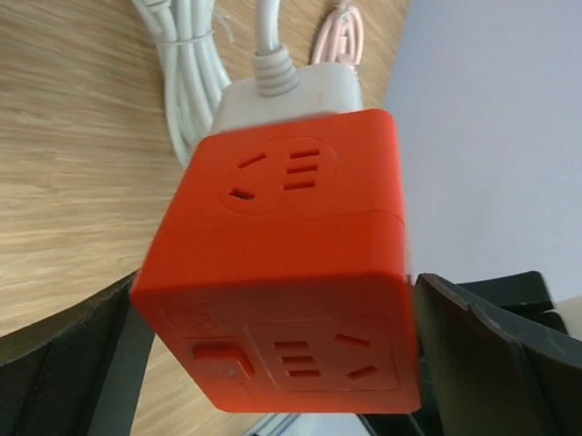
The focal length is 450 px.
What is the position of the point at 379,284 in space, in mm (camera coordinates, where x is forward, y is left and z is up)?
(86, -17, -13)

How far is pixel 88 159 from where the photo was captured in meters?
0.23

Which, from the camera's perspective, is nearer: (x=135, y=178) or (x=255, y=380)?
(x=255, y=380)

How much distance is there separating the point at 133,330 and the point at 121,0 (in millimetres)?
175

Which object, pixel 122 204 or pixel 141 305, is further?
pixel 122 204

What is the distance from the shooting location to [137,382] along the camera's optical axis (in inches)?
5.02

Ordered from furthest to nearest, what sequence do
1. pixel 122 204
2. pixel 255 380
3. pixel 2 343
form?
pixel 122 204 → pixel 255 380 → pixel 2 343

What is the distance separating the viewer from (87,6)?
210mm

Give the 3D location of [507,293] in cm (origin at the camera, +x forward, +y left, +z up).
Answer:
(23.9, -11.6, -4.0)

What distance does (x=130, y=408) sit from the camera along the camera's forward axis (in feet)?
0.40

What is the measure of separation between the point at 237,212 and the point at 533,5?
0.62 meters

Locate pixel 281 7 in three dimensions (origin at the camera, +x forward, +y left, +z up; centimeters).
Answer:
(34.6, 0.7, 16.0)

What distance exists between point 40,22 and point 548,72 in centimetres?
57.3

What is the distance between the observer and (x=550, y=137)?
566 mm

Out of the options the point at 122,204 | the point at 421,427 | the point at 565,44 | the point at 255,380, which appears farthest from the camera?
the point at 565,44

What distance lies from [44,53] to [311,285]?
0.18m

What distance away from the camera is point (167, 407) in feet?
1.22

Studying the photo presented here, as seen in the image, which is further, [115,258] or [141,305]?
[115,258]

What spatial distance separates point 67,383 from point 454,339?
0.287 feet

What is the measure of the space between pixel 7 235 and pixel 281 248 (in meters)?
0.17

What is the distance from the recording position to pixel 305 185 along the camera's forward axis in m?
0.11

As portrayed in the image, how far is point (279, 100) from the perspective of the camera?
136 millimetres

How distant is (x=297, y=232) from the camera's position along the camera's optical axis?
0.310 ft
